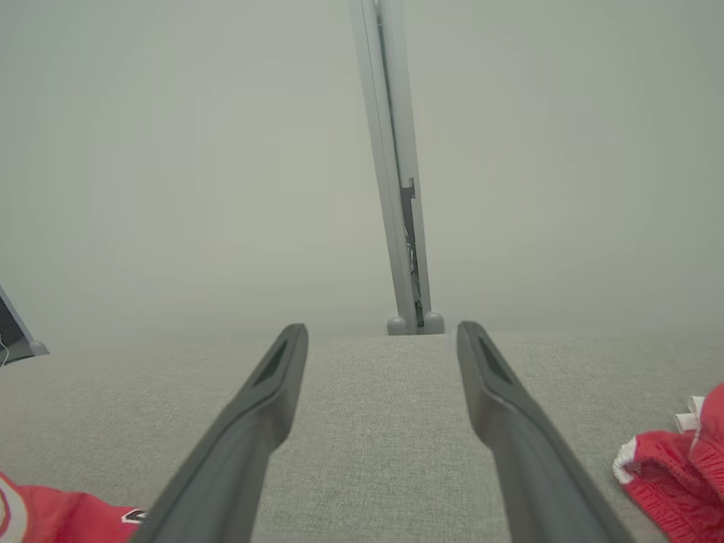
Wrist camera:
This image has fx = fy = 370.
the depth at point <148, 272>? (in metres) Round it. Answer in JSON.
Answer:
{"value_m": 0.81}
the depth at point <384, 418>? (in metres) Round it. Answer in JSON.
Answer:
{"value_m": 0.30}
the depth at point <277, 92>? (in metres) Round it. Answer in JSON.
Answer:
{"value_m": 0.64}
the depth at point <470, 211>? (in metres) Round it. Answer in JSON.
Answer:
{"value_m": 0.64}
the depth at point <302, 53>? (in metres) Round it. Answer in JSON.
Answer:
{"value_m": 0.61}
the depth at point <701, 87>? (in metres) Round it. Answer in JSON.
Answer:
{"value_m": 0.51}
